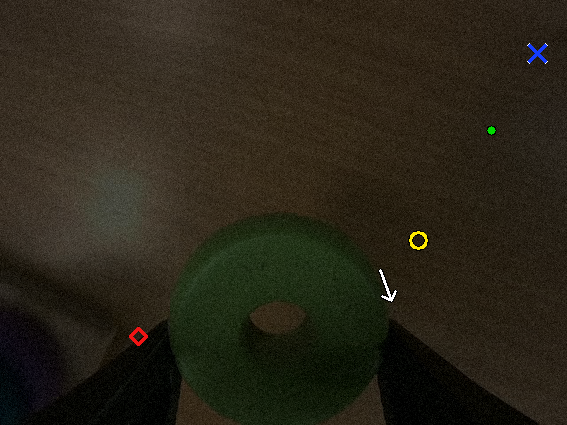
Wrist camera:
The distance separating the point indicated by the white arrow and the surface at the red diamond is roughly 14 centimetres.
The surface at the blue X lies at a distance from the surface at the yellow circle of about 11 centimetres.
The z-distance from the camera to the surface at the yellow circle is 18 centimetres.
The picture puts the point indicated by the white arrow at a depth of 18 centimetres.
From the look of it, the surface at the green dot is 17 centimetres from the camera.
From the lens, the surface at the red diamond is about 18 centimetres away.
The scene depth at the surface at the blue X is 17 centimetres.
